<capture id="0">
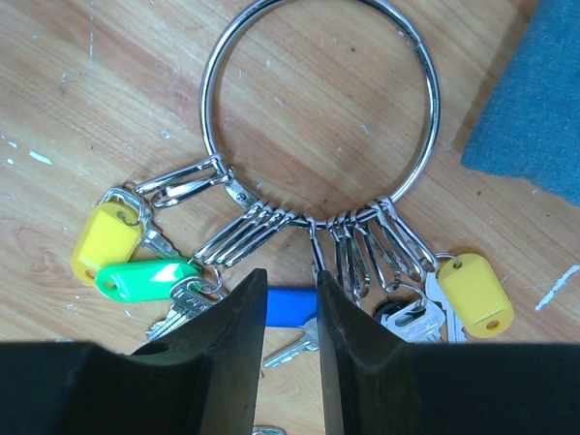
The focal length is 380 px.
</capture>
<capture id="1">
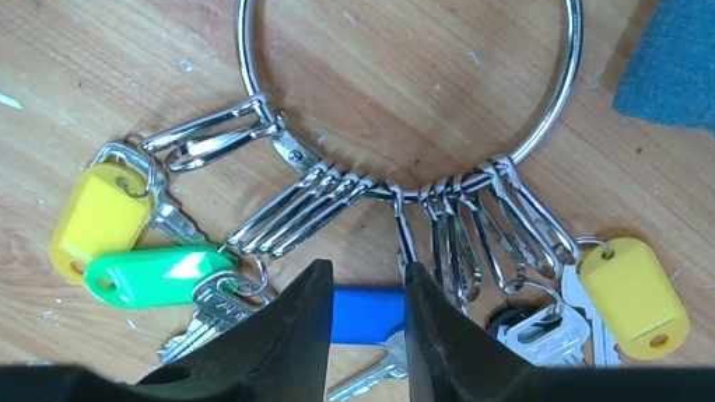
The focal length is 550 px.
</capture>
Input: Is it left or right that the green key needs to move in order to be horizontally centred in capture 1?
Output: right
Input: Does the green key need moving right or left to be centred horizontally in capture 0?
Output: right
